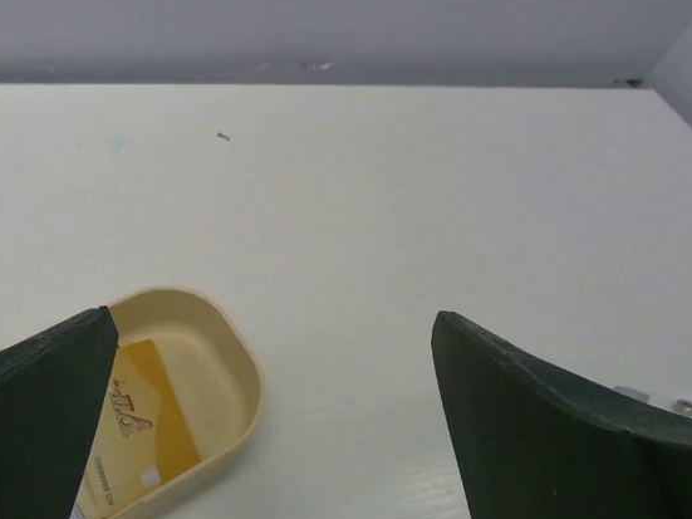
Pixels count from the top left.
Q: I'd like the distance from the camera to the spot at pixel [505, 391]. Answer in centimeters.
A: ~10.2 cm
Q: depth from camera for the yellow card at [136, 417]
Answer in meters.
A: ~0.279 m
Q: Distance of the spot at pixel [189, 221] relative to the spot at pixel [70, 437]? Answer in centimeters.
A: ~28.0 cm
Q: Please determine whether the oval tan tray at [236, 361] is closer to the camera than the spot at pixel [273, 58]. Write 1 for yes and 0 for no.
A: 1
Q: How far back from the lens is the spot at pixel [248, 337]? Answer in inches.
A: ~13.4 in
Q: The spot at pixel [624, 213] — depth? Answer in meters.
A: ~0.540 m
